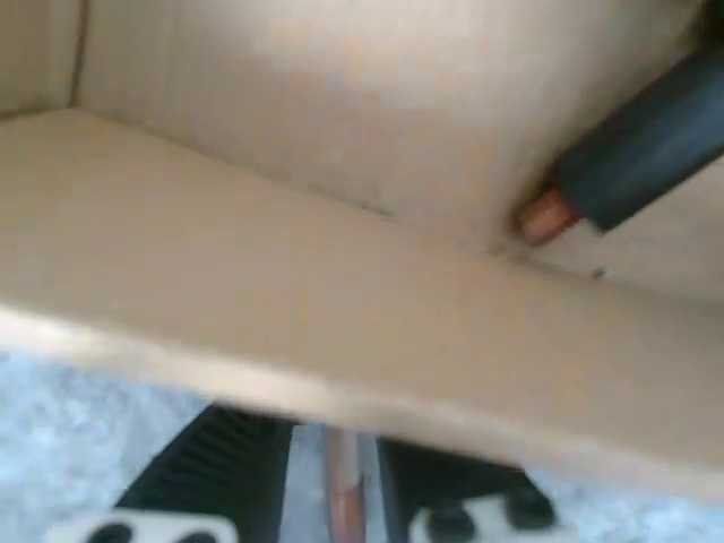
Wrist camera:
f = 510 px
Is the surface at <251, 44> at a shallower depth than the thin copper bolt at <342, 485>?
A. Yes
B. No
A

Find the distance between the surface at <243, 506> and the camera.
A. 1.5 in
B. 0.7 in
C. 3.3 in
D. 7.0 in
C

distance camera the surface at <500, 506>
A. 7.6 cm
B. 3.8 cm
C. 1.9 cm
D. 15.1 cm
A

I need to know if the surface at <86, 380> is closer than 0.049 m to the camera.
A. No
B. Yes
A

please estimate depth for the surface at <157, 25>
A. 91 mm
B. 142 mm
A

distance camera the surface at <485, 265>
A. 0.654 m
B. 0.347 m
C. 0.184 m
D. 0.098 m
D

